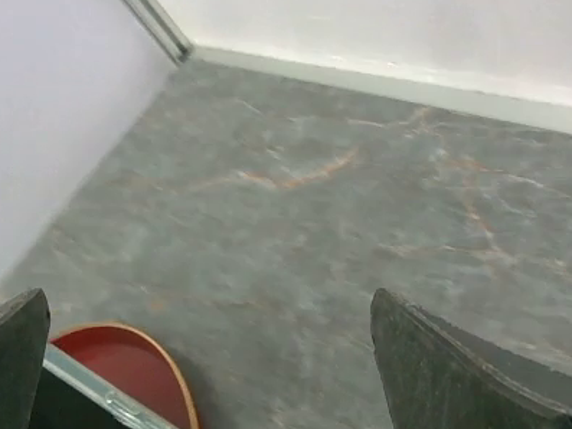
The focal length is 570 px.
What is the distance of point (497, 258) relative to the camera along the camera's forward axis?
371 mm

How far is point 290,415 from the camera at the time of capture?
1.231 feet

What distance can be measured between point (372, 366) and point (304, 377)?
0.048 meters

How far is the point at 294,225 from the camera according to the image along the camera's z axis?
1.548ft

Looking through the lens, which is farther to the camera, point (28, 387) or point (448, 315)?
point (448, 315)

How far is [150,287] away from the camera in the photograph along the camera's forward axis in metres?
0.515

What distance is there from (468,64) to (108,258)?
38.2 centimetres

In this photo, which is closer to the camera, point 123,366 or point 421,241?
point 421,241

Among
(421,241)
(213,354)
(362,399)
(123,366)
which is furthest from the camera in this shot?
(123,366)

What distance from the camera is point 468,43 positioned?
0.441m

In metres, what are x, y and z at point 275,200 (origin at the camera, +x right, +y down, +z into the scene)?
(-0.010, -0.012, 0.499)

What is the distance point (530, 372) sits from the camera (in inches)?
3.73

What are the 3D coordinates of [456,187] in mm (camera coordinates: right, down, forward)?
(119, -19, 417)

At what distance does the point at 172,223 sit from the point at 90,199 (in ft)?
0.532

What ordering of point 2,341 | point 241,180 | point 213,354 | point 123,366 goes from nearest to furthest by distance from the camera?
point 2,341 < point 213,354 < point 123,366 < point 241,180

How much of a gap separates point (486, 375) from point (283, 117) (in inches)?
19.09

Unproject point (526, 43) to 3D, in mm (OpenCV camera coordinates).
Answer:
(163, -116, 407)

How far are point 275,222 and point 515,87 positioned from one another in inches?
8.27

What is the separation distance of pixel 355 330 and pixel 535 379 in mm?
302

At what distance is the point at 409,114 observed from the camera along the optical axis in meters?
0.479

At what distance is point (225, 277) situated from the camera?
1.561 feet

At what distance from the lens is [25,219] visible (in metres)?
0.723

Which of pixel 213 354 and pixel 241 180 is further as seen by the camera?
pixel 241 180
